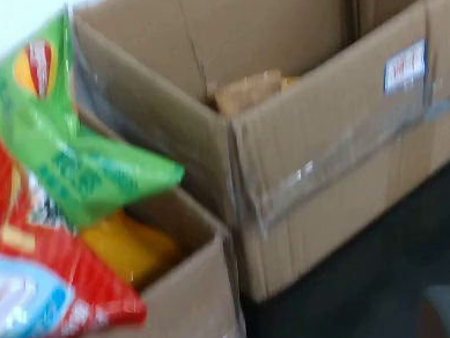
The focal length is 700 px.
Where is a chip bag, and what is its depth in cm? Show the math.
Position in the image: (91, 174)
Opposite edges: (15, 49), (128, 203)
Apparent size = √((128 − 15)² + (203 − 49)²) = 191 px
Real size ≈ 10.4 cm
Depth = focal length × real size / apparent size = 700 × 10.4 / 191 = 38.1 cm
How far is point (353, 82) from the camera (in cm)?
42.1
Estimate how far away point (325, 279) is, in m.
0.512
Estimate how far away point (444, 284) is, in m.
0.495
